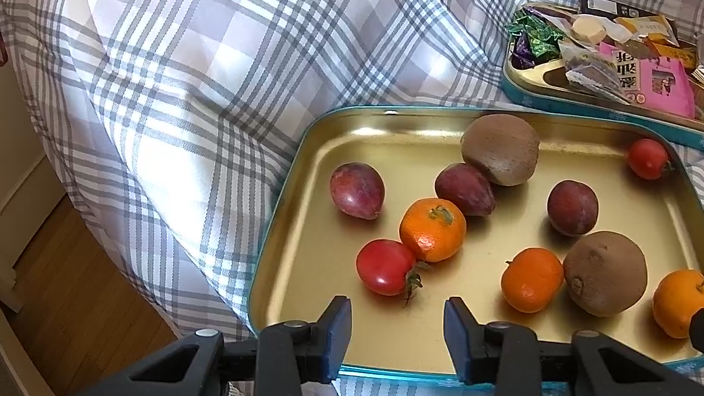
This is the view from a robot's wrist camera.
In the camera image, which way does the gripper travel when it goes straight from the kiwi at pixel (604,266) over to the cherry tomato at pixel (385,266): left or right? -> left
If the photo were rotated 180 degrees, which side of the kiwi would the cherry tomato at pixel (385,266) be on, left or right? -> right
